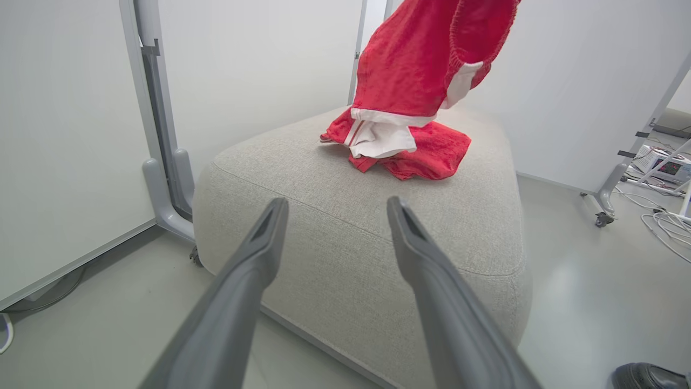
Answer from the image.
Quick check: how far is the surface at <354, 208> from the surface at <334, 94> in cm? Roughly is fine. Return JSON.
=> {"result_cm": 115}
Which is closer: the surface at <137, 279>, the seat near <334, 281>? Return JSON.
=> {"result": "seat near <334, 281>"}
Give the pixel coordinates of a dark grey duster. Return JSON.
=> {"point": null}
